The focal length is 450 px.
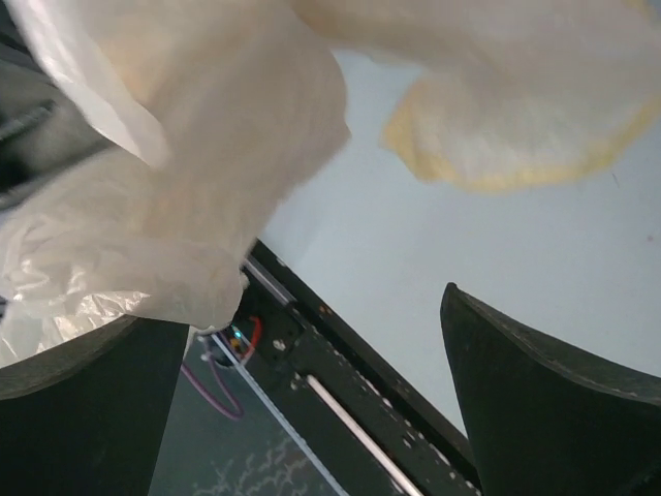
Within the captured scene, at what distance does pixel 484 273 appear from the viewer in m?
0.450

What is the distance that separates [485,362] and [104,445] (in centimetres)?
8.9

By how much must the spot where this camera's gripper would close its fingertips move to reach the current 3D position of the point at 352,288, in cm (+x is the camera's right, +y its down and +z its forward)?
(3.2, 3.1, 38.1)

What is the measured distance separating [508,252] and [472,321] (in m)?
0.345

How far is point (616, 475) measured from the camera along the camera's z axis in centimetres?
6.5

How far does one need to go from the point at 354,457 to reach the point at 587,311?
291 millimetres

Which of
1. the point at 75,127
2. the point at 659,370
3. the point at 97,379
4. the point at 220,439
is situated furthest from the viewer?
the point at 220,439

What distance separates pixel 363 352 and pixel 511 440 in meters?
0.427

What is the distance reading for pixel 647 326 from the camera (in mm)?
376

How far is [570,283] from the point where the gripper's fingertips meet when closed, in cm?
34.2

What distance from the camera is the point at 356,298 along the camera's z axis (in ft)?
1.728

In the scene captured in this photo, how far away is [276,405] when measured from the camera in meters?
0.571

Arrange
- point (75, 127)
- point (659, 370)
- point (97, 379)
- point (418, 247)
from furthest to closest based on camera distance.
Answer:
point (418, 247) → point (659, 370) → point (75, 127) → point (97, 379)

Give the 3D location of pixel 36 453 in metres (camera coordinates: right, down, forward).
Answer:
(-0.046, 0.032, 0.068)

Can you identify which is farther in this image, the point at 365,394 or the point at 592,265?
the point at 365,394

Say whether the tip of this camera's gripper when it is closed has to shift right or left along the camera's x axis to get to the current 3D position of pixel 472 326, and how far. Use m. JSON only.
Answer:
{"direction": "right", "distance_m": 0.044}

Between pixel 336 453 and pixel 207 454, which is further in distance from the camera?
pixel 207 454

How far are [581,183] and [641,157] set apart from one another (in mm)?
49

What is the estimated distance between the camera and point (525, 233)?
432mm

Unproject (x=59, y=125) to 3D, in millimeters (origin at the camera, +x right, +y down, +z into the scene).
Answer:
(-103, -46, 165)

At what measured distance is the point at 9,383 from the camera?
7.2 centimetres

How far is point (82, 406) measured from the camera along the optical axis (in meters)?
0.080

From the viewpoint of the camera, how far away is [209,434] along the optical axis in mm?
635

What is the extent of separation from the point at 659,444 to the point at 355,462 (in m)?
0.499

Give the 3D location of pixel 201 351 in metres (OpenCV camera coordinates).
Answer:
(-0.191, 0.154, 0.655)

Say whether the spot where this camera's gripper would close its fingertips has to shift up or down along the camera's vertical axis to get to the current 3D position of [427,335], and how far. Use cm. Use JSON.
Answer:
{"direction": "down", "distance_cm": 7.6}
